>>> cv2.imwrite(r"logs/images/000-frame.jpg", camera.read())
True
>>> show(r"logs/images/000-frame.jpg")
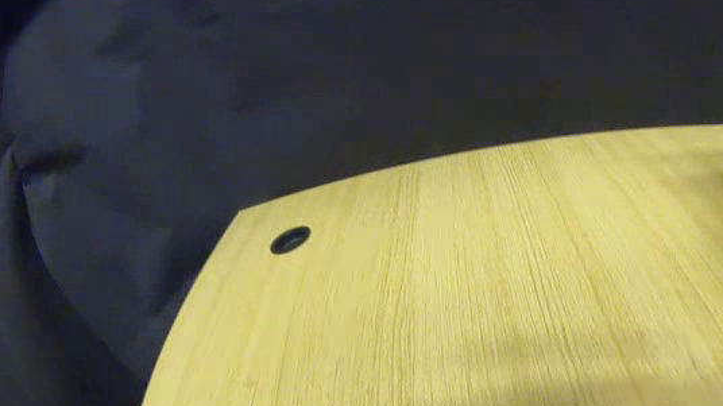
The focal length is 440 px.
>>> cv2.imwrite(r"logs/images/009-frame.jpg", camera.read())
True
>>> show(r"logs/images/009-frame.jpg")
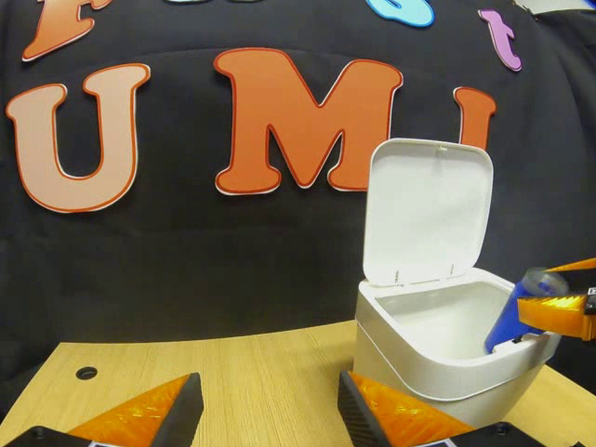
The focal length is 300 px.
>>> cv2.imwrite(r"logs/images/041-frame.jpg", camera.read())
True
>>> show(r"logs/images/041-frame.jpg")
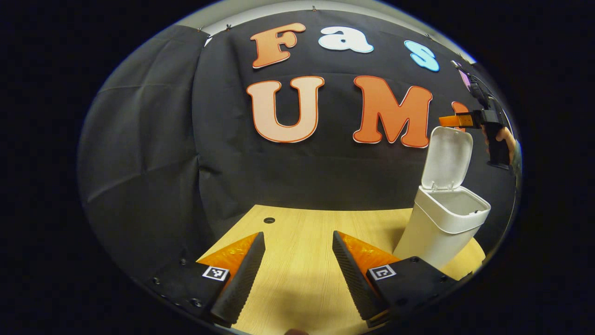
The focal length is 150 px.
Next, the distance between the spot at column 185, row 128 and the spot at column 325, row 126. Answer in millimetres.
533
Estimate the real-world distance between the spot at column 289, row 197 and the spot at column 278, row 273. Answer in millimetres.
406
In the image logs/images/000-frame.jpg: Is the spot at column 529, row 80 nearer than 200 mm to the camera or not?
no
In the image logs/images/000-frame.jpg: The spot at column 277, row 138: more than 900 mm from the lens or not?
no
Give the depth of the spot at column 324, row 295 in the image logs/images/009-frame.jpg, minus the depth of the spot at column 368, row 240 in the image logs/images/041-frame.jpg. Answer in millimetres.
183
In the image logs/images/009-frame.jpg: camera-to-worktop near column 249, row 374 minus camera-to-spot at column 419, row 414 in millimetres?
435
